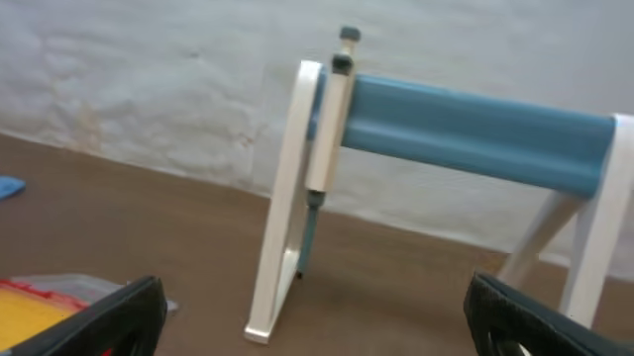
Input: How much more forward travel do the fingers need to be level with the white leg at (601, 216)? Give it in cm. A rough figure will do. Answer in a sentence.
Output: The white leg at (601, 216) lies ahead of the gripper tips, along the gripper axis, by 16 centimeters.
Input: How far left or right of the fingertips is the white leg at (601, 216)? Give it in cm. A rough figure will do. Answer in a sentence.
Output: I need to move sideways to line up with the white leg at (601, 216), and the move is 24 centimeters to the right.
